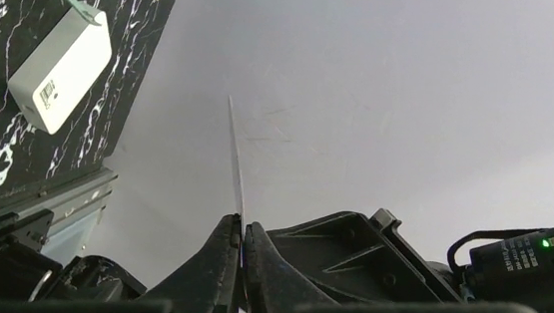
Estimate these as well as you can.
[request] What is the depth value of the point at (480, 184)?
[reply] about 25.9 in
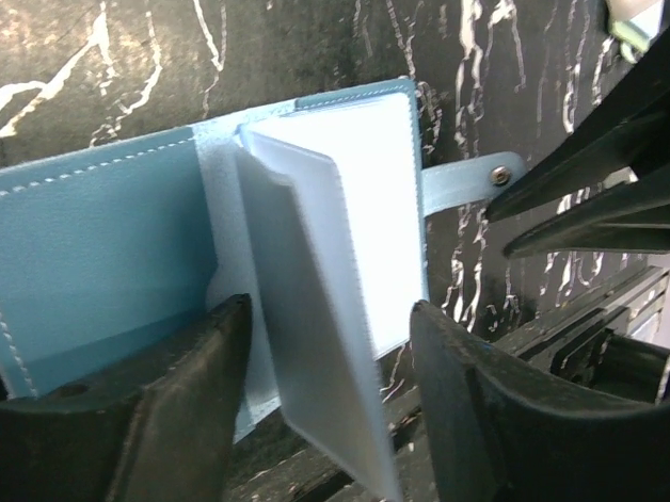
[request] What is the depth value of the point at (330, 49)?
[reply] about 6.2 in
